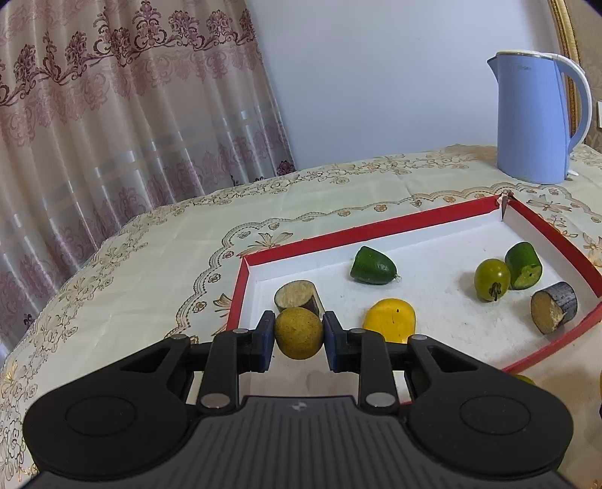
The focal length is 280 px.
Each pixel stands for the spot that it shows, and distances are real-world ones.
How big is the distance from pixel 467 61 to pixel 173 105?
116.0cm

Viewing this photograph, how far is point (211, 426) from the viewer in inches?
2.02

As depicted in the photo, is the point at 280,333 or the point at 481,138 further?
the point at 481,138

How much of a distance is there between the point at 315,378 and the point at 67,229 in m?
0.808

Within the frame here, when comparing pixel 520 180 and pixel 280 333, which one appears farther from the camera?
pixel 520 180

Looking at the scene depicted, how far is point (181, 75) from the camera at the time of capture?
80.0cm

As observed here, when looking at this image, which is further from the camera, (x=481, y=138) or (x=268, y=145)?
(x=268, y=145)

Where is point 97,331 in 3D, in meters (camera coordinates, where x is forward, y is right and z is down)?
(0.291, -0.266, 0.107)

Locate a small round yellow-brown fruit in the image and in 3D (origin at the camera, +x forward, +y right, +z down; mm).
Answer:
[298, 332], at (123, 0, 37)

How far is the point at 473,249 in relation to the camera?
0.253m

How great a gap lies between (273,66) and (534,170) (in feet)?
3.801

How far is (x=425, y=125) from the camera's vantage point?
1031 millimetres

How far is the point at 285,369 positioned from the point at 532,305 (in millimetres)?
203

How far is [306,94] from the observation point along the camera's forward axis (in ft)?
3.709

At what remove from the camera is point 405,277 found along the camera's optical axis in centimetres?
25.1

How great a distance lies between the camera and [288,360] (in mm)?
206

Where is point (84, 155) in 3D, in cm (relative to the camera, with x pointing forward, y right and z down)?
(64.4, -66.3, -29.3)

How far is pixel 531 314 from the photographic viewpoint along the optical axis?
0.555 ft
